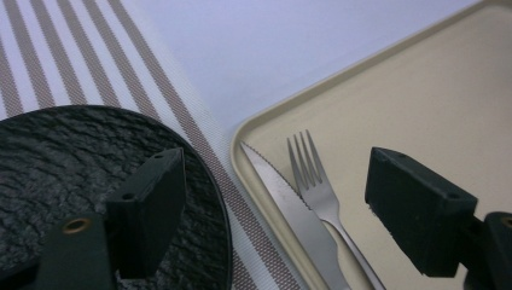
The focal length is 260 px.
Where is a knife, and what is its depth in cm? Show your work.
Pixel: (315, 238)
Opposite edges: (287, 221), (307, 208)
Size in pixels = √((307 - 287)² + (221 - 208)²) = 24 px
True size ≈ 1.7 cm
Depth = focal length · true size / size in pixels = 260 · 1.7 / 24 = 18.4 cm
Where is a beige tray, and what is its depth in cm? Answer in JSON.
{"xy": [418, 103], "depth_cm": 23.7}
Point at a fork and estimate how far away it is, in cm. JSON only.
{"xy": [313, 184], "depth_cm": 19.5}
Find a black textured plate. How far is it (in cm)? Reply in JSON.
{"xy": [75, 148], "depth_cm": 18.2}
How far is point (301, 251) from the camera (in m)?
0.175
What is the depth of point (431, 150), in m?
0.215
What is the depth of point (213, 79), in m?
0.238
